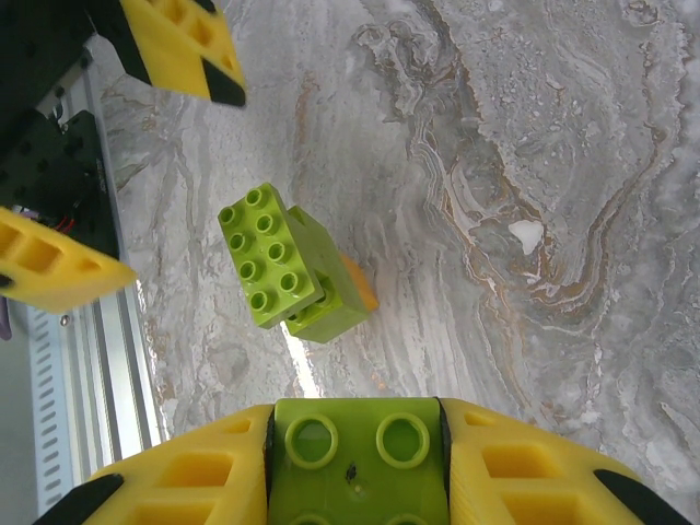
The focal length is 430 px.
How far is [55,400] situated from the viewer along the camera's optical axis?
14.41 inches

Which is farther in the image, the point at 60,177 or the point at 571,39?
the point at 60,177

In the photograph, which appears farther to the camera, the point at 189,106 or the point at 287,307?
the point at 189,106

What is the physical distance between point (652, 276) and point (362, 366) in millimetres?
170

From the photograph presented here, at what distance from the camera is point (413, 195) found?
291 mm

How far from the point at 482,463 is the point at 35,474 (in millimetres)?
425

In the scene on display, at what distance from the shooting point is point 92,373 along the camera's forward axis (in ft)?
1.18

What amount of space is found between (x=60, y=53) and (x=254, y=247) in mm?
119

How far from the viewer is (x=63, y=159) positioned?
395 millimetres

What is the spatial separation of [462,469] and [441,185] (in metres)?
0.24

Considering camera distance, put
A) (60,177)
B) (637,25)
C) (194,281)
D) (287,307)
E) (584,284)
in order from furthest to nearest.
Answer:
(60,177), (194,281), (637,25), (584,284), (287,307)

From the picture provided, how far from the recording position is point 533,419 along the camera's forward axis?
227mm

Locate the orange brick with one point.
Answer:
(359, 289)

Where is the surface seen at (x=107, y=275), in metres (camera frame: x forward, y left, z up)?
(0.154, 0.089, -0.004)

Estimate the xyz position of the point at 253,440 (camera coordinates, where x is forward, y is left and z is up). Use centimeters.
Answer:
(7.4, 1.7, -3.1)

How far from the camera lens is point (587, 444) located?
0.21 metres

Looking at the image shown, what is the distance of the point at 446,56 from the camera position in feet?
1.03

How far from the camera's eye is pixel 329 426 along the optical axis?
0.08 meters
